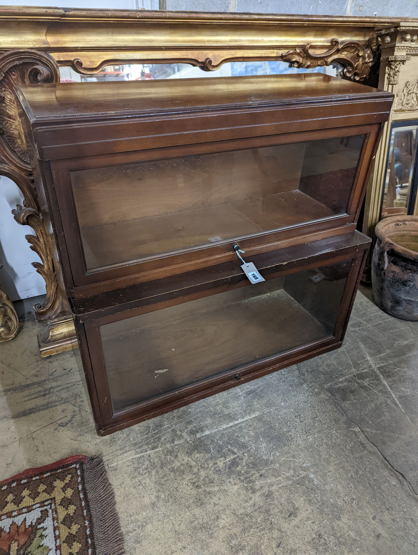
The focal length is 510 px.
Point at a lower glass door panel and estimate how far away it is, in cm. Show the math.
Pixel: (220, 333)
Opposite edges: (106, 373), (344, 289)
Size in the image = sqrt((344 - 106)^2 + (373 - 289)^2) = 252 px
Real size: about 75.3 cm
Depth = focal length * real size / size in the image = 510 * 75.3 / 252 = 152.4 cm
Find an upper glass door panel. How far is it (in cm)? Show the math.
Pixel: (209, 197)
Opposite edges: (80, 221), (355, 170)
Size in the image = sqrt((355 - 80)^2 + (221 - 170)^2) = 280 px
Real size: about 73.9 cm
Depth = focal length * real size / size in the image = 510 * 73.9 / 280 = 134.6 cm
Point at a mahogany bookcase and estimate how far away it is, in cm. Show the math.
Pixel: (191, 223)
Opposite edges: (83, 365), (338, 79)
Size in the image = sqrt((338 - 83)^2 + (365 - 79)^2) = 383 px
Real size: about 99.7 cm
Depth = focal length * real size / size in the image = 510 * 99.7 / 383 = 132.8 cm
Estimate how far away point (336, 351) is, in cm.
170.2
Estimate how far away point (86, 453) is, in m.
1.370
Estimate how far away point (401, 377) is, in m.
1.594
